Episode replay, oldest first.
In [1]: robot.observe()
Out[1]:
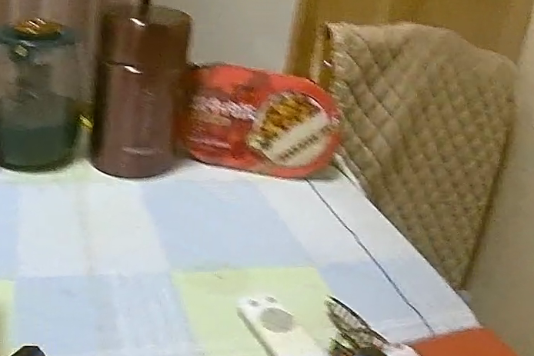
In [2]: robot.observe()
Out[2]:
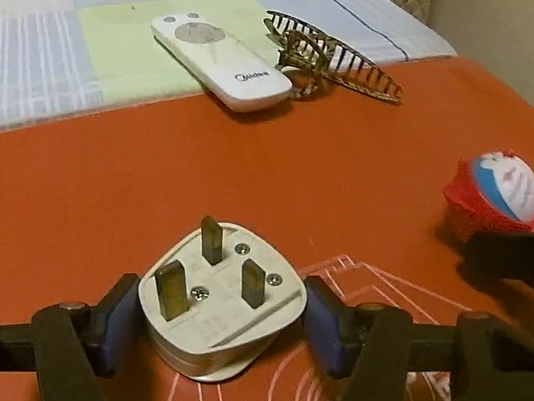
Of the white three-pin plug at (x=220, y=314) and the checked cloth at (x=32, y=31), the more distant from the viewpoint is the checked cloth.
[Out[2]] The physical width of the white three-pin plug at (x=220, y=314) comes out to 5 centimeters.
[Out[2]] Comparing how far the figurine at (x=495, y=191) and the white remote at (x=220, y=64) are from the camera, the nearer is the figurine.
